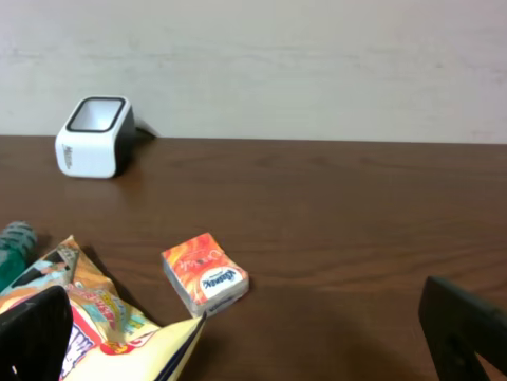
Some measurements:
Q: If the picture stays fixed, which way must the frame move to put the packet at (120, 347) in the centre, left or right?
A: Left
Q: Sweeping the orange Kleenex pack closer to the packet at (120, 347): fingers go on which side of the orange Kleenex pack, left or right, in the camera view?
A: Right
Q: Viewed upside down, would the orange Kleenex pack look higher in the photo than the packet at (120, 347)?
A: No
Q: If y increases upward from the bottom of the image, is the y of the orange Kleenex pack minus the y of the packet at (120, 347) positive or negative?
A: Positive
